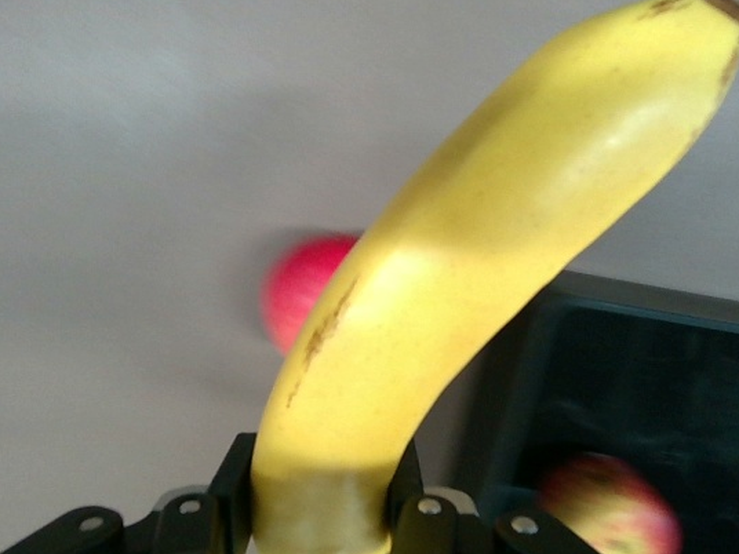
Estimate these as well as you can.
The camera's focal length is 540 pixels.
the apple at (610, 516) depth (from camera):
31.2 cm
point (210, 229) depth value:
33.0 cm
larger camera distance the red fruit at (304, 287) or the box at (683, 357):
the box
